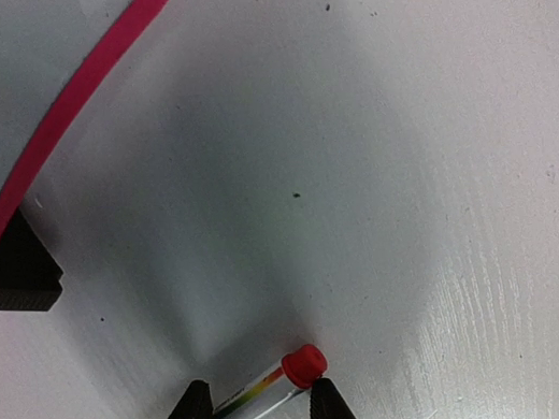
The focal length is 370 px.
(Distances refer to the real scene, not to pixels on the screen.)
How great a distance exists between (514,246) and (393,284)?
3.4 centimetres

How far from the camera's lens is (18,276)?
7.8cm

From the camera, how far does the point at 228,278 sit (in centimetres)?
9.2

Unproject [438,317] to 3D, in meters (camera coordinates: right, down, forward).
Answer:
(0.042, 0.028, 0.089)

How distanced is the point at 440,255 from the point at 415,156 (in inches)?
1.00

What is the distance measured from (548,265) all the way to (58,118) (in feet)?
0.41

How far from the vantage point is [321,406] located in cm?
7.8

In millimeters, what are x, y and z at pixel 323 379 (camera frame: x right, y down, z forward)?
(12, 44, 88)

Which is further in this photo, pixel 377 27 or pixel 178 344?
pixel 178 344

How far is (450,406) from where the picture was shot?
94mm

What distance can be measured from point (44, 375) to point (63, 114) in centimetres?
10.4

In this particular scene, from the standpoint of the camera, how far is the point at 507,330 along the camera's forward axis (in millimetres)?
88

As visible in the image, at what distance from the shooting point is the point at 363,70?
0.08 meters

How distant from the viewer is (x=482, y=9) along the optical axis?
73 mm

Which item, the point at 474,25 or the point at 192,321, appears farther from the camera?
the point at 192,321

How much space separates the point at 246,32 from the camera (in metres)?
0.08

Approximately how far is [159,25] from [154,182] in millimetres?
40

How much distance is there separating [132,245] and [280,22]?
0.223ft

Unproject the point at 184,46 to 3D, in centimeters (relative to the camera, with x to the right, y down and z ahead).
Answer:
(-2.3, -4.0, 8.2)

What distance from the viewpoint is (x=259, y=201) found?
3.45 inches
